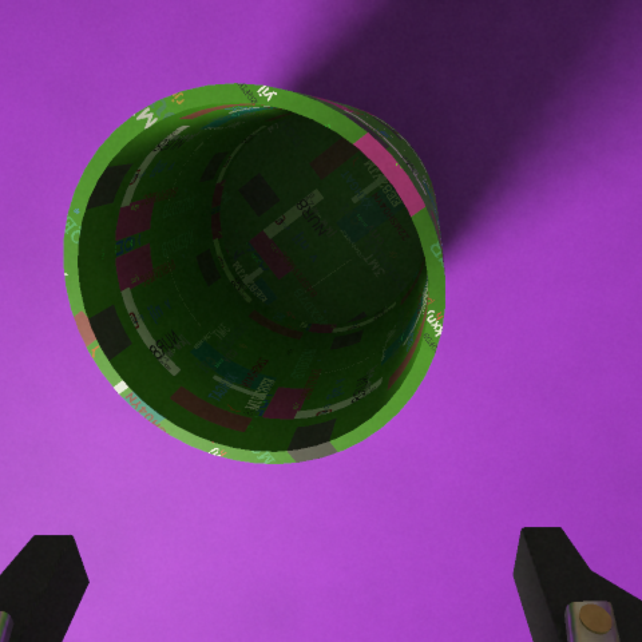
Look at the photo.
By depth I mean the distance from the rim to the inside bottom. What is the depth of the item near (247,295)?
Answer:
approximately 9.3 cm
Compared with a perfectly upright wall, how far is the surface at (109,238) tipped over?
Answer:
approximately 0 deg
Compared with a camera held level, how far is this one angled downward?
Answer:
approximately 68 deg
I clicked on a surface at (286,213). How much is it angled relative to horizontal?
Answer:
approximately 0 deg
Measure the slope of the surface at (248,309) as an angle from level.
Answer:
approximately 89 deg
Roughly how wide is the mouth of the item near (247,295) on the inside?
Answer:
approximately 8.3 cm
